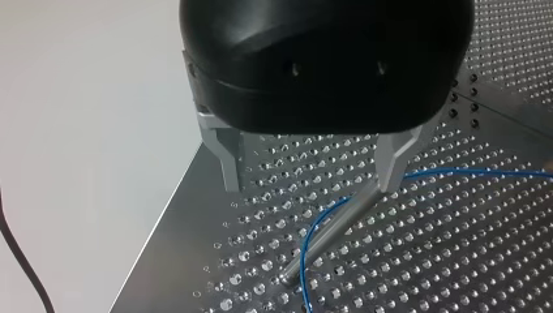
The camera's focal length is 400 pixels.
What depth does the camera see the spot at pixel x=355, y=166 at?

approx. 40.3 cm

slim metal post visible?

yes

